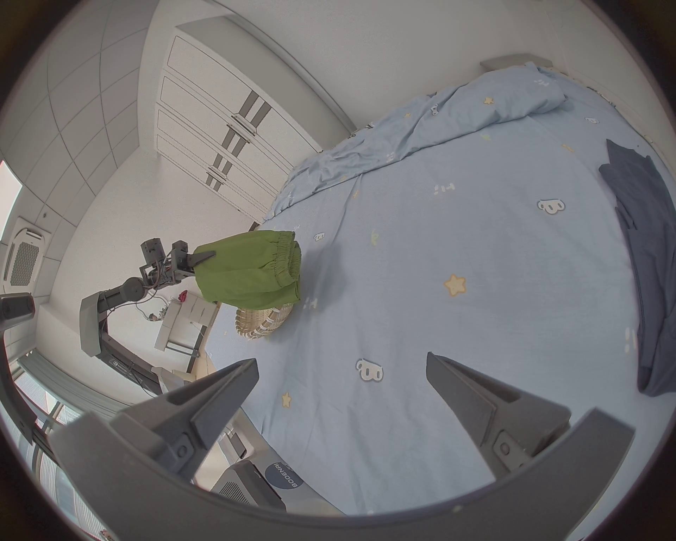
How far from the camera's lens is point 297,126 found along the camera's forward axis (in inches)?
40.79

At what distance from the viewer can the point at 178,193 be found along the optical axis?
1971mm

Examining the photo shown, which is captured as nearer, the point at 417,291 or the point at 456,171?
the point at 417,291

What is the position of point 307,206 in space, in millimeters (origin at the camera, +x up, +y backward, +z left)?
(310, -839, 140)

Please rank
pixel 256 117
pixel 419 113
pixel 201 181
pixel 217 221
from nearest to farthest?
pixel 419 113, pixel 256 117, pixel 201 181, pixel 217 221

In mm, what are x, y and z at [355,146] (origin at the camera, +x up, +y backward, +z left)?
(564, -726, -82)

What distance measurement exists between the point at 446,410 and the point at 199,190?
3.191m

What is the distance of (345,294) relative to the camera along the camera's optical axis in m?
0.407

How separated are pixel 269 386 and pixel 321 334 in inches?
8.63

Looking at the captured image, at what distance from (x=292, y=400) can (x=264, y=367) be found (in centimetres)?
15.9

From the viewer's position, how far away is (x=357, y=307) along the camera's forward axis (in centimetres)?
36.7

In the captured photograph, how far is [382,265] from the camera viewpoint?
379 mm

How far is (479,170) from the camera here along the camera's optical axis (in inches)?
12.33

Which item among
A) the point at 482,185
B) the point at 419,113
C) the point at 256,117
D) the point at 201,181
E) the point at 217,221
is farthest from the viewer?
the point at 217,221

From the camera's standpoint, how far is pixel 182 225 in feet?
6.897

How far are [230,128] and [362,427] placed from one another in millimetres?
1877

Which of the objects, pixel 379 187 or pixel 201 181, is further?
pixel 201 181

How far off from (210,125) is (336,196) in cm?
146.5

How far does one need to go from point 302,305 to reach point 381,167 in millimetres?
531

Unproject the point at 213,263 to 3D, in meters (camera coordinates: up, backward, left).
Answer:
(0.018, -0.379, 0.289)

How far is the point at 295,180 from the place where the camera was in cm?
101.7

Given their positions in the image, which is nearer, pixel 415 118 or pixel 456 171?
pixel 456 171

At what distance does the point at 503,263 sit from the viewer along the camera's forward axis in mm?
220
